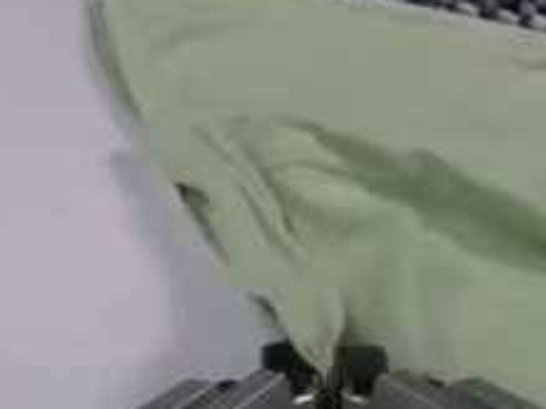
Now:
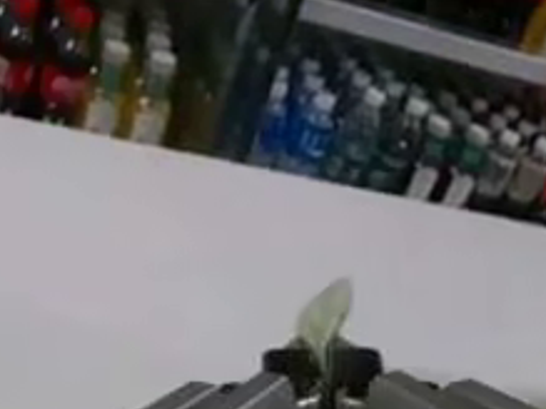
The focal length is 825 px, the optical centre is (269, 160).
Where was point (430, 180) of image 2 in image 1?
hidden
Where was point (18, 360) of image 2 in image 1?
[16, 80]
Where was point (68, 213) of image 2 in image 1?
out of view
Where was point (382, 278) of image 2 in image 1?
[370, 56]
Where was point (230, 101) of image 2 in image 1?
out of view
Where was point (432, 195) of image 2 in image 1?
hidden
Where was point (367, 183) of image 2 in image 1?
hidden
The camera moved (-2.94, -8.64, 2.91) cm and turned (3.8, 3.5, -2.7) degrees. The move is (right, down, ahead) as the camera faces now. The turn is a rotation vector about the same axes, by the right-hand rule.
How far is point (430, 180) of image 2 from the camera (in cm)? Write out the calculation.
In image 1: hidden, so can't triangulate
Depth by eye ≈ 140.2 cm
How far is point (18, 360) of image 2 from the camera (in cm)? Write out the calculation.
In image 1: (16, 80)
Lens distortion: small
With the camera's turn undone = (16, 80) rotated by (-3.8, -3.5, 2.7) degrees = (-36, 121)
Disparity in y = 121 − 360 = -239 px
Pixels from centre = 121 − 160 = -39 px
Depth = (focal length × move down − pixels from centre × move ahead) ÷ disparity = (825 × (-8.64) − (-39) × 2.91) ÷ (-239) = (-7128 − (-113.49)) ÷ (-239) = -7014.51 ÷ (-239) = 29.3 cm
